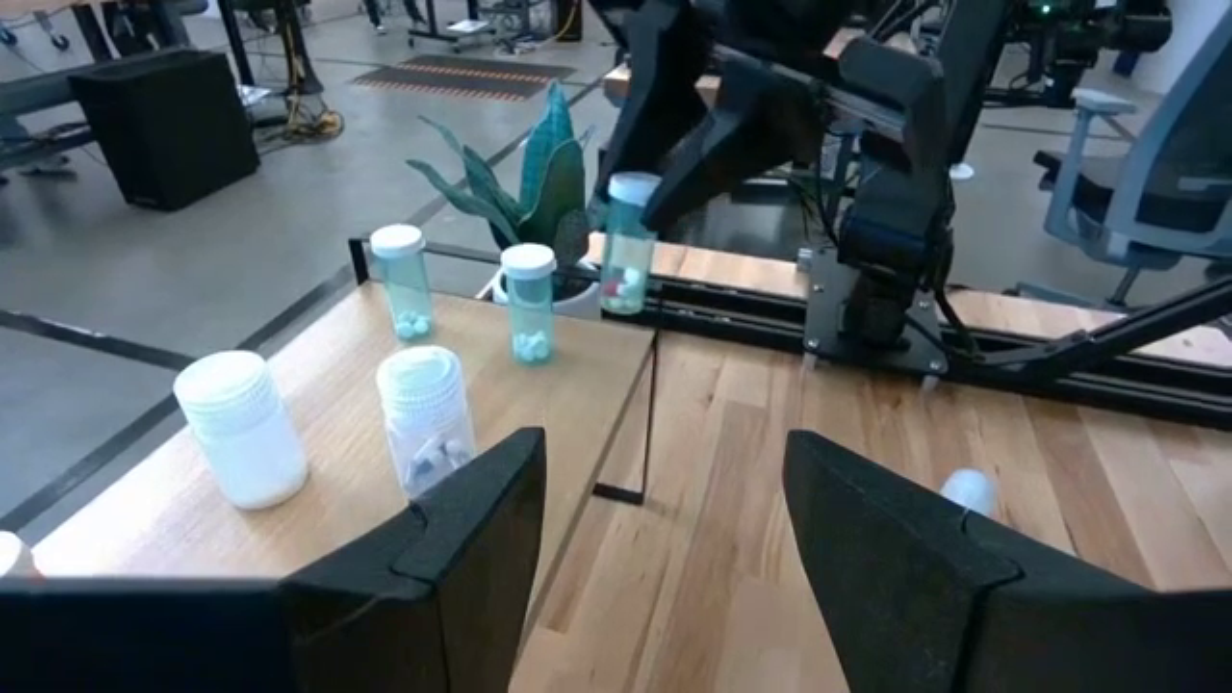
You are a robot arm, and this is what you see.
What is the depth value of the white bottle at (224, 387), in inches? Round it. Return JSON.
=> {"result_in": 9}
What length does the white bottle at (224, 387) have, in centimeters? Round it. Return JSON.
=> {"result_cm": 6}
